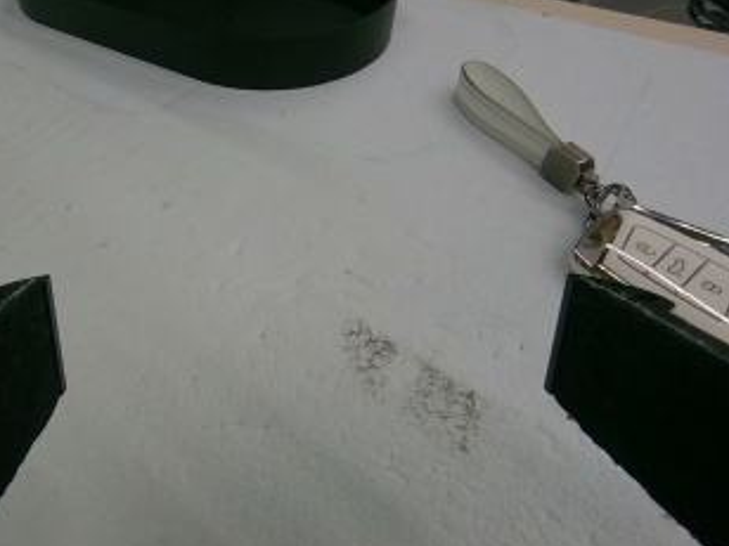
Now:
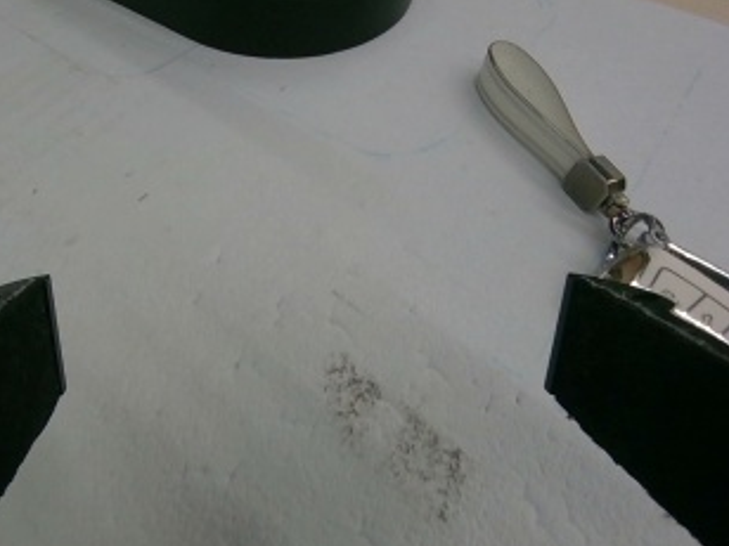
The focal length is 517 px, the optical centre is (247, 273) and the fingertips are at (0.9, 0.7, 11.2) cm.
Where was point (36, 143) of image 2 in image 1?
[67, 168]
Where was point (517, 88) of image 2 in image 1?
[489, 95]
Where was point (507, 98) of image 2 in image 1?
[482, 104]
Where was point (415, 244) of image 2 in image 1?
[414, 228]
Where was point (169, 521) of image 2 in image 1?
[212, 468]
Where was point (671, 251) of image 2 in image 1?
[641, 213]
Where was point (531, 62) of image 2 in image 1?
[500, 75]
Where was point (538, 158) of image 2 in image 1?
[516, 153]
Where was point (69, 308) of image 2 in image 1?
[105, 298]
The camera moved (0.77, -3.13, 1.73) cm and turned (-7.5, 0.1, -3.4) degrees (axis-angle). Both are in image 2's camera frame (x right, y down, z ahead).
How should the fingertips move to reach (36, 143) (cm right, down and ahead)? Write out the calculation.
Same point in image 1: (67, 168)
Lens distortion: small
With the camera's turn undone = (67, 168) rotated by (7.5, -0.1, 3.4) degrees = (68, 84)
Shift in y = 84 - 143 = -59 px
Pixels from centre = 84 - 273 = -189 px
Depth = (focal length * move down - pixels from centre * move ahead) / shift = (517 * (-3.13) - (-189) * 1.73) / (-59) = (-1618.21 - (-326.97)) / (-59) = -1291.24 / (-59) = 21.9 cm
Right of the camera = (x - centre x) * depth / focal length = (36 - 247) * 21.9 / 517 = -8.9 cm
Down from the camera = (y - centre y) * depth / focal length = (143 - 273) * 21.9 / 517 = -5.5 cm
Offset = (right, down, depth) - fingertips = (-8.9, -5.5, 21.9) - (0.9, 0.7, 11.2) = (-9.8, -6.2, 10.7) cm
Between the fingers? no
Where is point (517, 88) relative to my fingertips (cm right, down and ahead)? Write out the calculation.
Same point in image 1: (489, 95)
Lens distortion: small
With the camera's turn undone = (489, 95) rotated by (7.5, -0.1, 3.4) degrees = (514, 31)
Shift in y = 31 - 88 = -57 px
Pixels from centre = 31 - 273 = -242 px
Depth = (focal length * move down - pixels from centre * move ahead) / shift = (517 * (-3.13) - (-242) * 1.73) / (-57) = (-1618.21 - (-418.66)) / (-57) = -1199.55 / (-57) = 21.0 cm
Right of the camera = (x - centre x) * depth / focal length = (517 - 247) * 21.0 / 517 = 11.0 cm
Down from the camera = (y - centre y) * depth / focal length = (88 - 273) * 21.0 / 517 = -7.5 cm
Offset = (right, down, depth) - fingertips = (11.0, -7.5, 21.0) - (0.9, 0.7, 11.2) = (10.1, -8.2, 9.8) cm
Between the fingers? no
